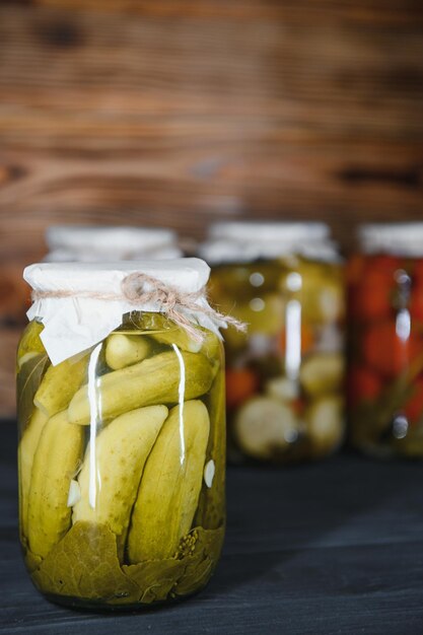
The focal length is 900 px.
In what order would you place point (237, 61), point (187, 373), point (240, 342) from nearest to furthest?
point (187, 373), point (240, 342), point (237, 61)

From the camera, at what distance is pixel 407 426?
3.48ft

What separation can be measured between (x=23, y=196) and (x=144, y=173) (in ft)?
0.53

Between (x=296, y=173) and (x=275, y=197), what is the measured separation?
44 mm

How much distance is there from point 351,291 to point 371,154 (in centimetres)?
25

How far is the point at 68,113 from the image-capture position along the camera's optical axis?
3.88ft

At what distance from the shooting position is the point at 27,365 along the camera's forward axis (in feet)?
2.17

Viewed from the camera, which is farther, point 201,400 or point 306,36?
point 306,36

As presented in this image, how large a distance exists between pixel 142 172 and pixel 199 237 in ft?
0.38

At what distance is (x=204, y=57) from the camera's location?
121 cm

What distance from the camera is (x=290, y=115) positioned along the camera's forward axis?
1.24m

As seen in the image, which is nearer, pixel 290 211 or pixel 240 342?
pixel 240 342

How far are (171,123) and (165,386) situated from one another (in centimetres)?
65

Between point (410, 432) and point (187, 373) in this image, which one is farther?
point (410, 432)

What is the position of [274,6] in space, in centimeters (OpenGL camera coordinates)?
(8, 42, -121)

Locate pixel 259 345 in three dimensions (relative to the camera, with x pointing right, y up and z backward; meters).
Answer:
(0.05, -0.03, -1.03)

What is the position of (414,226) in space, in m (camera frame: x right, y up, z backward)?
(0.24, 0.11, -1.05)

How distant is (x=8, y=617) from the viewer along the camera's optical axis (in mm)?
649

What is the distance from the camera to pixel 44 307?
25.5 inches

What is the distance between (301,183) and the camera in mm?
1247

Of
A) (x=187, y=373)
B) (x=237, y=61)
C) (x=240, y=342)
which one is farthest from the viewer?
(x=237, y=61)

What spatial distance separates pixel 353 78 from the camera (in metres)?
1.25

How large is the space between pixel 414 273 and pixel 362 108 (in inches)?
12.5
